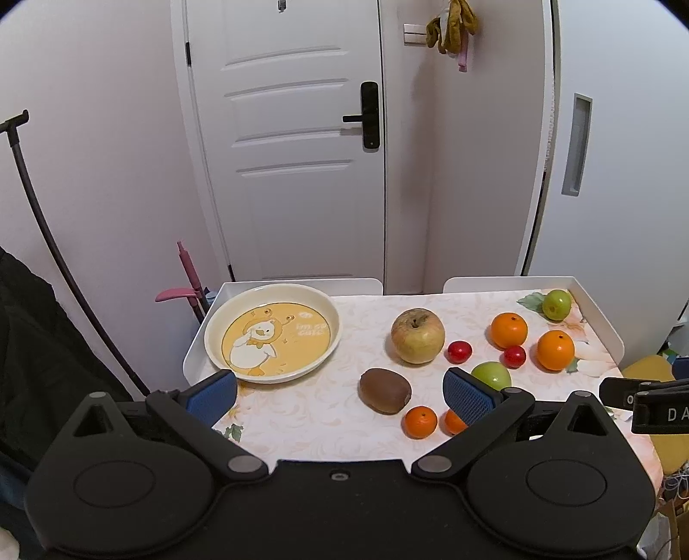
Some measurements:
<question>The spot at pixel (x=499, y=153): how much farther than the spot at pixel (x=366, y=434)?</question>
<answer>25.1 centimetres.</answer>
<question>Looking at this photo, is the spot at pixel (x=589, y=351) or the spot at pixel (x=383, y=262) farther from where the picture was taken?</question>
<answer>The spot at pixel (x=383, y=262).</answer>
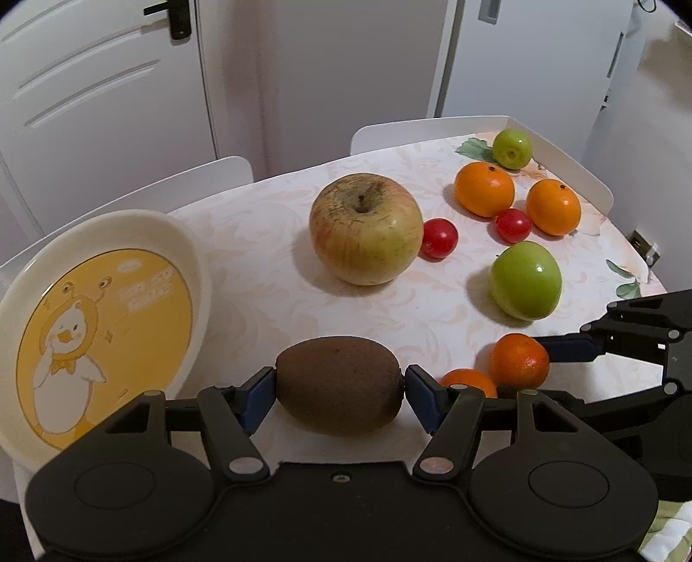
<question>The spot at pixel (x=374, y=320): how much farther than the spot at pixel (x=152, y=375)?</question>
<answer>4.0 centimetres.</answer>
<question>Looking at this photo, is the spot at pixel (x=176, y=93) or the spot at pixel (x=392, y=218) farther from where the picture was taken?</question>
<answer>The spot at pixel (x=176, y=93).</answer>
